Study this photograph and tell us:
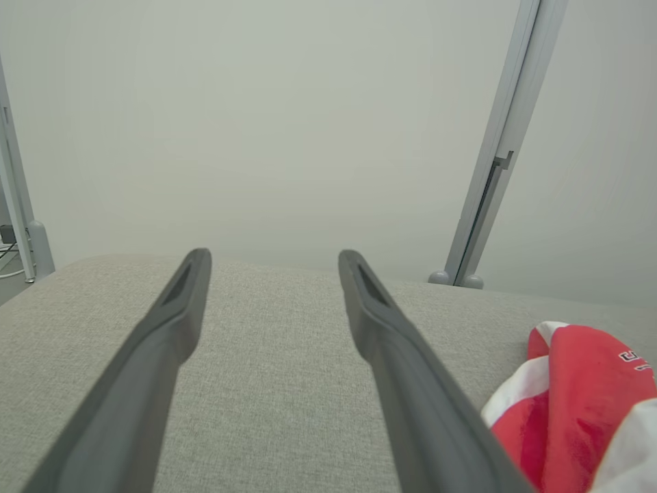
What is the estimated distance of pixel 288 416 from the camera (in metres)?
0.24

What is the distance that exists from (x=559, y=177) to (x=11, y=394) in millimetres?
850

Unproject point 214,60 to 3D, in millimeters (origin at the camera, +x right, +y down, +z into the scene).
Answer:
(-210, -347, 592)

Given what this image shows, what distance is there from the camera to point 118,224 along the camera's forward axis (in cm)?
74.6

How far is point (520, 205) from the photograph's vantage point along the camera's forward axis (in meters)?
0.70

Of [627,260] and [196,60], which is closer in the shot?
[196,60]

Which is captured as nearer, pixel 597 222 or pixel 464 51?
pixel 464 51

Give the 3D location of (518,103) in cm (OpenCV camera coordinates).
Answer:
(33.5, -25.5, 62.6)

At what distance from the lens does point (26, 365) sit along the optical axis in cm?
25.0

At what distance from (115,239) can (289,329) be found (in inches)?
25.82

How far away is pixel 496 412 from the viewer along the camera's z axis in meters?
0.25

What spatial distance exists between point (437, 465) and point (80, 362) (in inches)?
12.20

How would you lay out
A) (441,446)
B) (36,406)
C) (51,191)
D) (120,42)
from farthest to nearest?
(51,191), (120,42), (36,406), (441,446)

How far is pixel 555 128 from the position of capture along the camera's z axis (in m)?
0.64

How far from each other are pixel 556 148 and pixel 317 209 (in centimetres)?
45.4

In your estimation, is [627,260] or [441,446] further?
[627,260]

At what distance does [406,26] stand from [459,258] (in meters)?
0.47

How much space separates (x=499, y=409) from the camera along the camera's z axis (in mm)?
249

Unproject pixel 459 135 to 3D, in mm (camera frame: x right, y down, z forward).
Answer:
(241, -206, 648)

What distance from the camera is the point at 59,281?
1.236 feet

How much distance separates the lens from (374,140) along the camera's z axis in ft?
2.14

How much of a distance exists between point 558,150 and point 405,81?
0.31 meters

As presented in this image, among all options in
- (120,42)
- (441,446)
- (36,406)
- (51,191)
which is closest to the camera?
(441,446)
